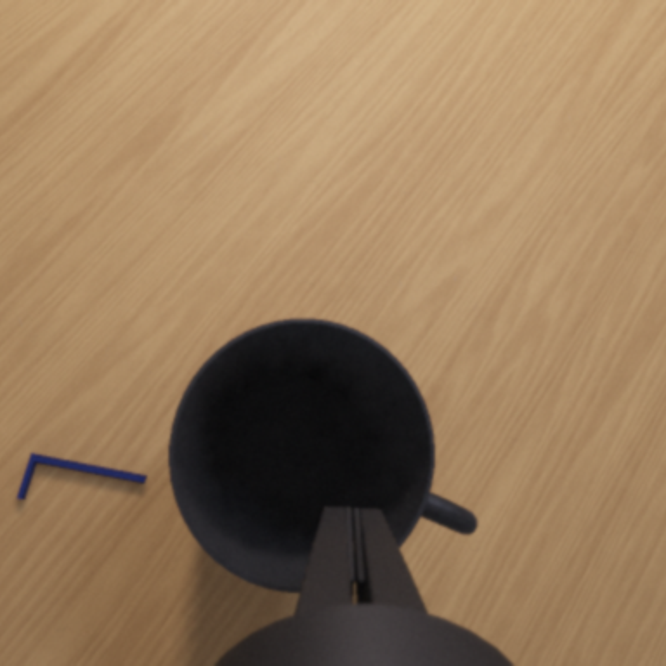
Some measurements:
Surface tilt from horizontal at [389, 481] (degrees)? 87 degrees
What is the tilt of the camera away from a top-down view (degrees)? 15 degrees
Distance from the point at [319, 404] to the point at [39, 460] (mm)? 147 mm
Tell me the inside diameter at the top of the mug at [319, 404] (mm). 91 mm
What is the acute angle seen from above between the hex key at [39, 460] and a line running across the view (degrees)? 11 degrees
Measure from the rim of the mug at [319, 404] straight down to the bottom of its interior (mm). 101 mm
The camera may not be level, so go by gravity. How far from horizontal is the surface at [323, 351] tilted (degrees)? 87 degrees
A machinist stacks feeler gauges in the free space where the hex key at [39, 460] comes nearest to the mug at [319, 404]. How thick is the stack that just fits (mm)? 32 mm
